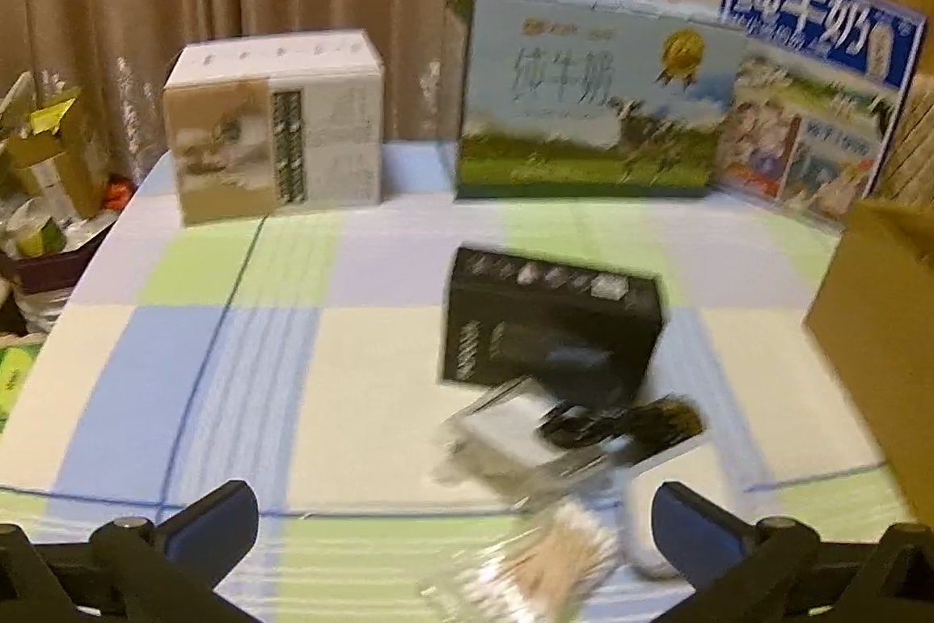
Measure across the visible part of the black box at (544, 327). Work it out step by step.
Physical size ~ 12.4 cm
Endpoints: (446, 312), (654, 345)
Apparent size = sqrt((654 - 446)**2 + (345 - 312)**2) = 211 px
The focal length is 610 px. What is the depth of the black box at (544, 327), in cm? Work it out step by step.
Distance = focal length * physical size / apparent size = 610 * 12.4 / 211 = 35.8 cm
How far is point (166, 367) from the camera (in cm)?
37.6
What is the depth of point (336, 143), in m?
0.49
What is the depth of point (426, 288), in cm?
46.2
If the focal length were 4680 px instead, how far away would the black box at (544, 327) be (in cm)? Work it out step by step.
Distance = focal length * physical size / apparent size = 4680 * 12.4 / 211 = 275.0 cm
